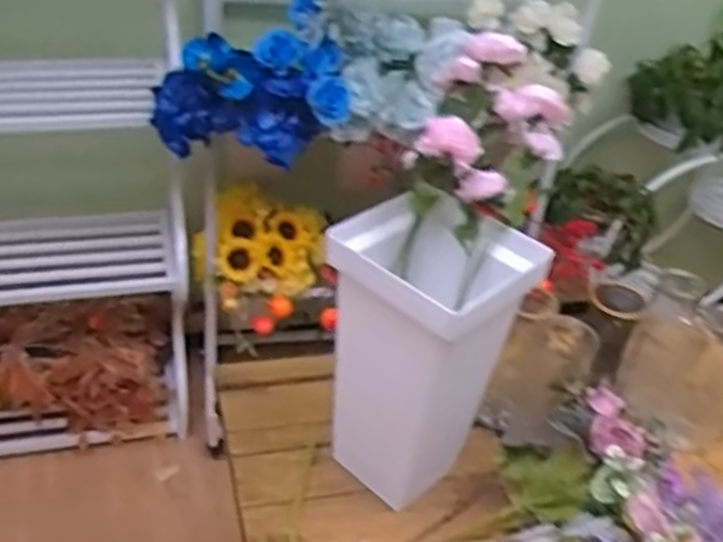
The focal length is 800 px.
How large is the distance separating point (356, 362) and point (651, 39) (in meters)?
1.301

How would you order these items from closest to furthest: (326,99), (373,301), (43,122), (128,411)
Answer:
(373,301) → (326,99) → (43,122) → (128,411)

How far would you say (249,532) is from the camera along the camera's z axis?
0.903 metres

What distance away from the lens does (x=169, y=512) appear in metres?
1.654

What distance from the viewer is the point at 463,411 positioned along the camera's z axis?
2.938 ft

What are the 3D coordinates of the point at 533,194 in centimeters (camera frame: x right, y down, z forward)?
(35.7, -16.2, 168.2)

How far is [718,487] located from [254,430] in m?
0.543

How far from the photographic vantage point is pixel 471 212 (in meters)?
0.854

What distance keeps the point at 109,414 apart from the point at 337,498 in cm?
93.6

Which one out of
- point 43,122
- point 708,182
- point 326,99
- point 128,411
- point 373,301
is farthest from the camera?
point 708,182

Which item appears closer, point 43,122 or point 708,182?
point 43,122

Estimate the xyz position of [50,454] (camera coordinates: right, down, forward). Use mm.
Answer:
(-710, 417, 1797)

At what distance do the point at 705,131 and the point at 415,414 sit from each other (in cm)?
120.6

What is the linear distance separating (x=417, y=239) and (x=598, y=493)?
322 millimetres

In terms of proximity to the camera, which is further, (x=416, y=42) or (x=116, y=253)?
(x=116, y=253)

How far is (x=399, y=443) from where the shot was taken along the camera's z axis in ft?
2.859

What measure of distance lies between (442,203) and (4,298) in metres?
1.171

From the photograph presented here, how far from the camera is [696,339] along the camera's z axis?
38.73 inches

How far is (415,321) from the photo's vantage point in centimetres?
75.6

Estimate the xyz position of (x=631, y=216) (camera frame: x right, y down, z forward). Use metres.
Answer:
(0.599, -0.123, 1.813)

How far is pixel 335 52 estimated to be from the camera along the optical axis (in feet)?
4.571

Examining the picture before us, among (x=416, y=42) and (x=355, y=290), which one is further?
(x=416, y=42)

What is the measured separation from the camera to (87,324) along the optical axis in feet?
5.830
